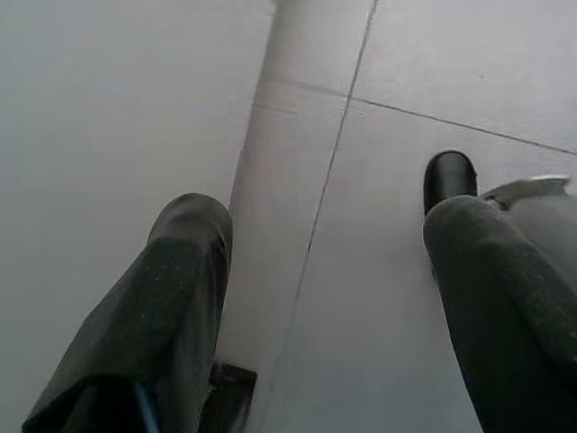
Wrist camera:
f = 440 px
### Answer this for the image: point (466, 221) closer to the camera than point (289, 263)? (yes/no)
Yes

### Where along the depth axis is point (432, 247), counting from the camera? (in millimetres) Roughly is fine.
Around 102 mm

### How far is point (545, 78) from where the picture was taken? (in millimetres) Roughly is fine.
Around 565 mm

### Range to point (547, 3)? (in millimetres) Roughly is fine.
Around 548 mm

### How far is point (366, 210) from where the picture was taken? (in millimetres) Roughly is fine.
Around 633 mm

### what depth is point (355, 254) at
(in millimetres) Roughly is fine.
Around 643 mm

